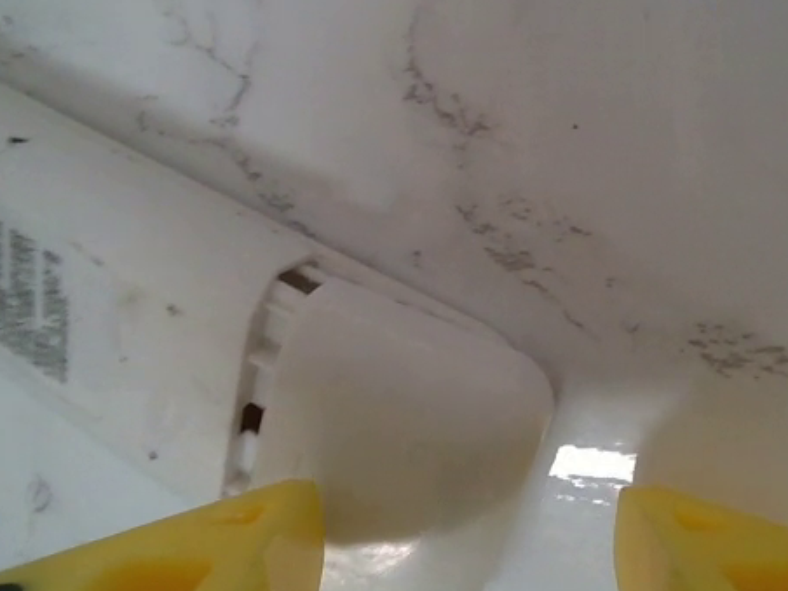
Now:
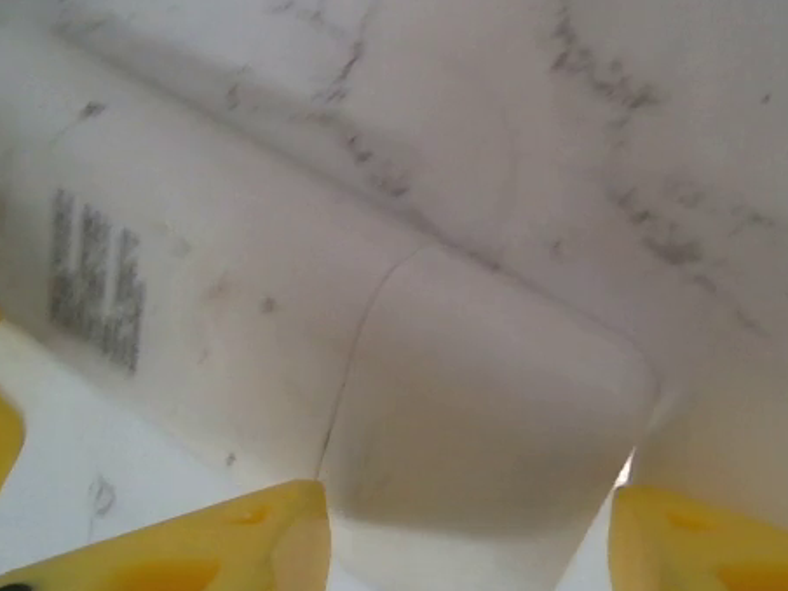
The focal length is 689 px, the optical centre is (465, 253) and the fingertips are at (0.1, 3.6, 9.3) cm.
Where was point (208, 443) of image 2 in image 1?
[132, 441]
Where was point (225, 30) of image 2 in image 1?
[132, 62]
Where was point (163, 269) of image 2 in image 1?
[82, 284]
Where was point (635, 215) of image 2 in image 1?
[478, 227]
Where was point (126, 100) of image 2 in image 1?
[44, 127]
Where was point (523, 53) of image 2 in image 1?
[381, 85]
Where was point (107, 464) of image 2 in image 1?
[41, 464]
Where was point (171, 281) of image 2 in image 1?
[90, 294]
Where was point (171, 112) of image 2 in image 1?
[83, 136]
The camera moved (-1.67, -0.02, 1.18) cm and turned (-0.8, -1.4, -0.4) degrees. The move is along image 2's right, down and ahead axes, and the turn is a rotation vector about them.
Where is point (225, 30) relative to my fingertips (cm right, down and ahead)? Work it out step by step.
Same point in image 1: (132, 62)
Lens distortion: small
Without the rotation = (132, 62) rotated by (0.8, 1.4, 0.4) degrees = (153, 52)
Parallax in x = 153 - 225 = -72 px
Pixels from centre = 153 - 465 = -312 px
Depth = (focal length * move right - pixels from centre * move ahead) / parallax = (689 * (-1.67) - (-312) * 1.18) / (-72) = (-1150.63 - (-368.16)) / (-72) = -782.47 / (-72) = 10.9 cm
Right of the camera = (x - centre x) * depth / focal length = (225 - 465) * 10.9 / 689 = -3.8 cm
Down from the camera = (y - centre y) * depth / focal length = (30 - 253) * 10.9 / 689 = -3.5 cm
From the fingertips = (right, down, depth) - fingertips = (-3.8, -3.5, 10.9) - (0.1, 3.6, 9.3) = (-3.9, -7.1, 1.6) cm
Between the fingers? no
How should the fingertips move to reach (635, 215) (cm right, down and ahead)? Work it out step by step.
Same point in image 1: (478, 227)
Lens distortion: small
Without the rotation = (478, 227) rotated by (0.8, 1.4, 0.4) degrees = (495, 217)
Parallax in x = 495 - 635 = -140 px
Pixels from centre = 495 - 465 = 30 px
Depth = (focal length * move right - pixels from centre * move ahead) / parallax = (689 * (-1.67) - 30 * 1.18) / (-140) = (-1150.63 - 35.4) / (-140) = -1186.03 / (-140) = 8.5 cm
Right of the camera = (x - centre x) * depth / focal length = (635 - 465) * 8.5 / 689 = 2.1 cm
Down from the camera = (y - centre y) * depth / focal length = (215 - 253) * 8.5 / 689 = -0.5 cm
From the fingertips = (right, down, depth) - fingertips = (2.1, -0.5, 8.5) - (0.1, 3.6, 9.3) = (2.0, -4.1, -0.8) cm
Between the fingers? no
